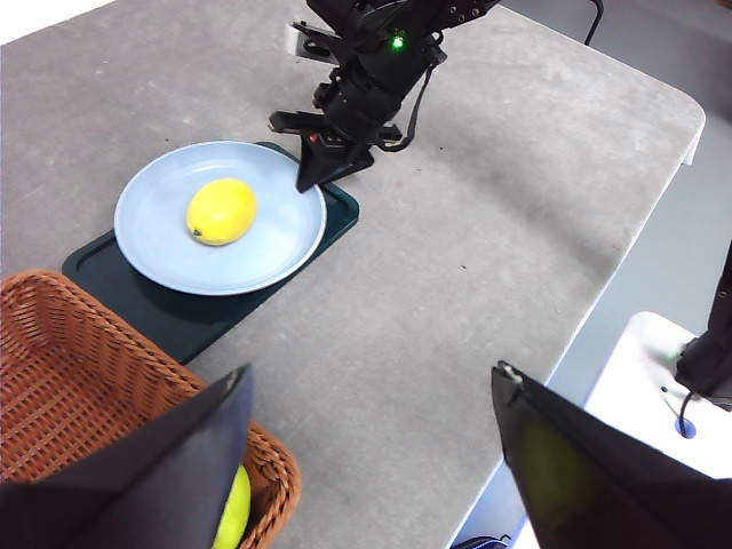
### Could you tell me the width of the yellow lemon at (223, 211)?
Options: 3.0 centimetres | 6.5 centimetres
6.5 centimetres

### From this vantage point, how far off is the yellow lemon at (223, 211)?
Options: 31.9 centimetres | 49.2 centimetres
49.2 centimetres

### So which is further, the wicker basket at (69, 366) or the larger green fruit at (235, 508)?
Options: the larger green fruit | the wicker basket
the wicker basket

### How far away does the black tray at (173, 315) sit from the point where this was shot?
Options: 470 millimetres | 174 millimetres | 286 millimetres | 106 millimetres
470 millimetres

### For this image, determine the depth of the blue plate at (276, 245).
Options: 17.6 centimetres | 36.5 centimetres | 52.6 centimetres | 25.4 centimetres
52.6 centimetres

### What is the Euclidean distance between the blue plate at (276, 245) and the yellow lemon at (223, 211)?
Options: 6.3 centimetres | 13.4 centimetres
6.3 centimetres

